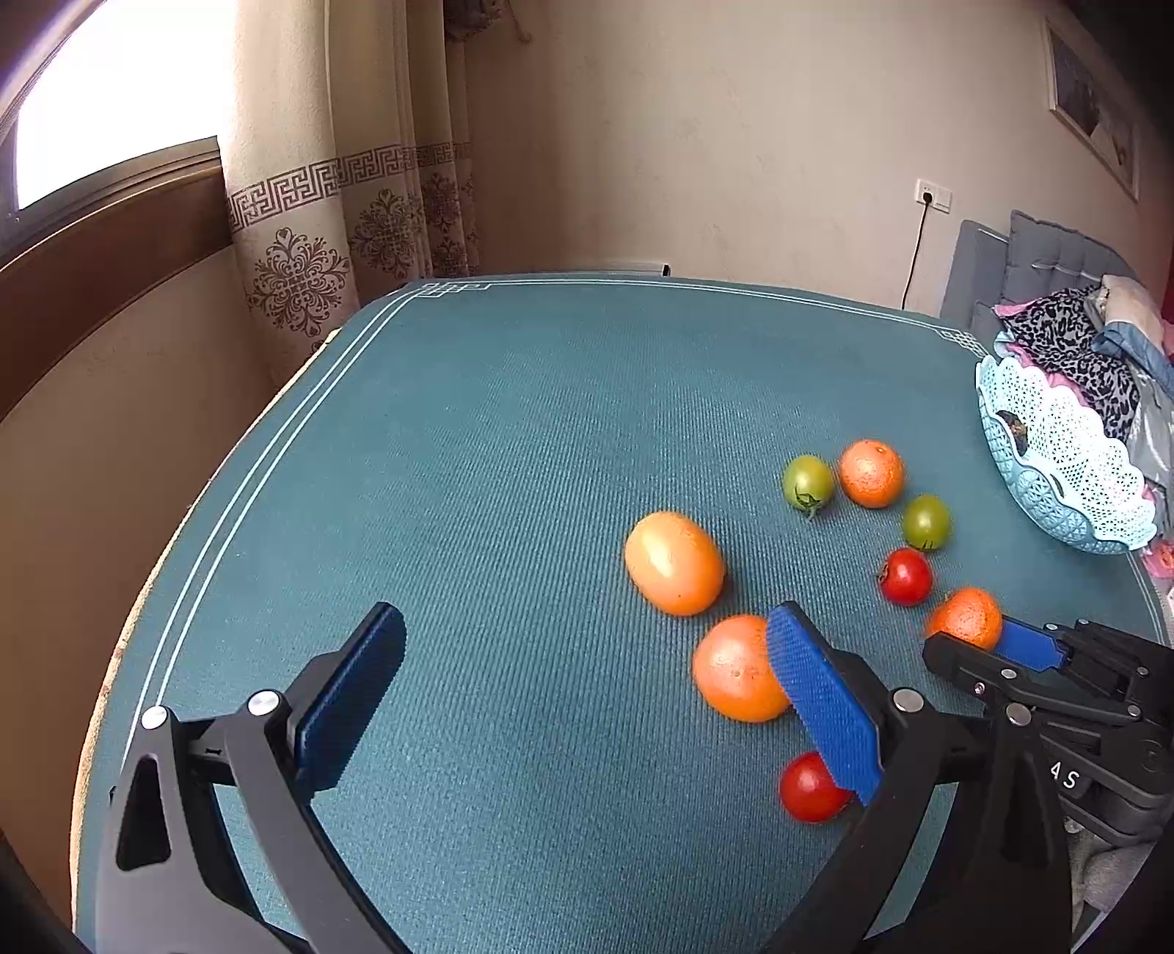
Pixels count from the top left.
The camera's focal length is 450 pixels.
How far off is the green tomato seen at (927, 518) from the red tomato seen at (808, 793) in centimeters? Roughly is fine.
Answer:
The distance is about 16 centimetres.
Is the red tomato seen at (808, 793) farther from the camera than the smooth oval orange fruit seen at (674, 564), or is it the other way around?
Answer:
Probably the smooth oval orange fruit.
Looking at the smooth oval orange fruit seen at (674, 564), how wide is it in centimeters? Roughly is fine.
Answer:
About 4 centimetres, judging by the image.
